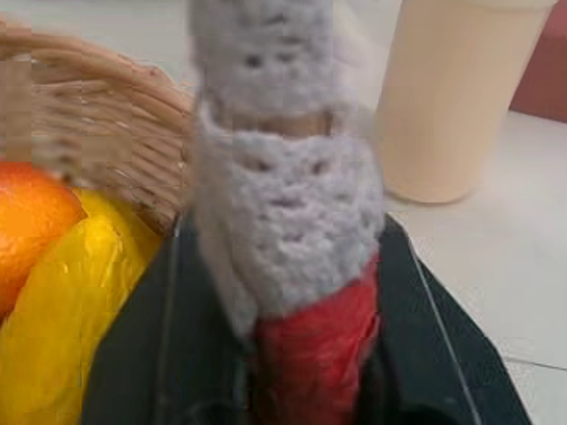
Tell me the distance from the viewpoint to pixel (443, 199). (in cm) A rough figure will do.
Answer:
30 cm
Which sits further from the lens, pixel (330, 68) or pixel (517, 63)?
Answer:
pixel (517, 63)
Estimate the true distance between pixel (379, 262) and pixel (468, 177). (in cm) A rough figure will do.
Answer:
24 cm
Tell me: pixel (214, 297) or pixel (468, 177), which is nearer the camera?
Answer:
pixel (214, 297)
